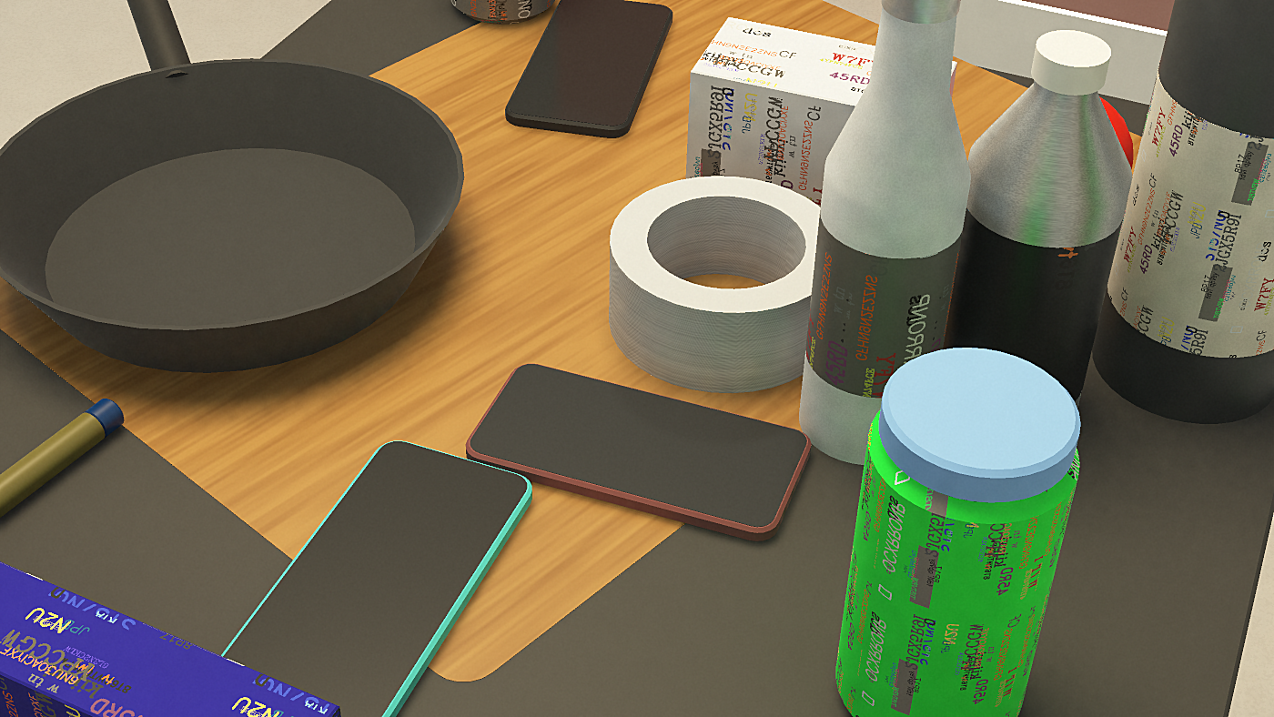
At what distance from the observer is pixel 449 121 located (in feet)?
3.302

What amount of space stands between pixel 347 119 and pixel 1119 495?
1.498ft

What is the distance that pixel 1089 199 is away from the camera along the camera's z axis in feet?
2.369

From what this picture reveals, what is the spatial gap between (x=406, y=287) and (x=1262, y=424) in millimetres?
414

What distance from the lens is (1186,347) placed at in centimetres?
79.2

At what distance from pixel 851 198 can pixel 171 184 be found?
0.412m

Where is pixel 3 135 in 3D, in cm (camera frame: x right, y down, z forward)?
(-82.9, -29.2, 230.1)

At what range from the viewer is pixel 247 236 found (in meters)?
0.909

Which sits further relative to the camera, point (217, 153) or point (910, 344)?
point (217, 153)

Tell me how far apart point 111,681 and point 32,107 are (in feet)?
6.167

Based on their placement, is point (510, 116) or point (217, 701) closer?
point (217, 701)

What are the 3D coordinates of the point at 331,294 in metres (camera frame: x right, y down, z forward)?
(-0.151, -0.032, 0.873)

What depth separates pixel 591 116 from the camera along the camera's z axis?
99.8cm

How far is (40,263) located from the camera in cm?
88.3

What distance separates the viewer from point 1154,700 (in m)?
0.689

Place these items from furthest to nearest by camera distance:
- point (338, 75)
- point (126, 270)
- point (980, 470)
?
point (338, 75)
point (126, 270)
point (980, 470)

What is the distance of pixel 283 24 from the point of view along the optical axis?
8.345ft
